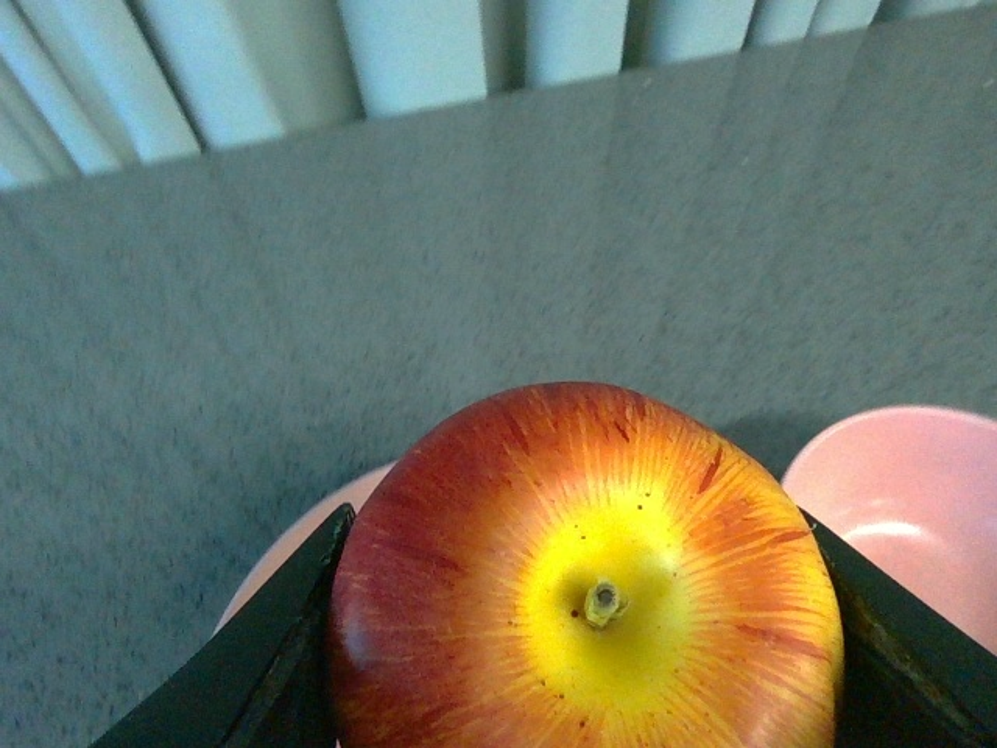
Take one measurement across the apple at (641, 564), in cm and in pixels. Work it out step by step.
Real span ≈ 6.2 cm
Edges: (340, 564), (823, 564)
Span in pixels = 823 - 340 = 483 px
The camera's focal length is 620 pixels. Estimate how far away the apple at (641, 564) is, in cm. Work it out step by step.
Distance = focal length × real span / span in pixels = 620 × 6.2 / 483 = 8.0 cm
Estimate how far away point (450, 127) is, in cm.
43.9
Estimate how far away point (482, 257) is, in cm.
36.4
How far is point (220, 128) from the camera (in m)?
0.425
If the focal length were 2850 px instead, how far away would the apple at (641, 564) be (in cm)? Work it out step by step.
Distance = focal length × real span / span in pixels = 2850 × 6.2 / 483 = 36.6 cm
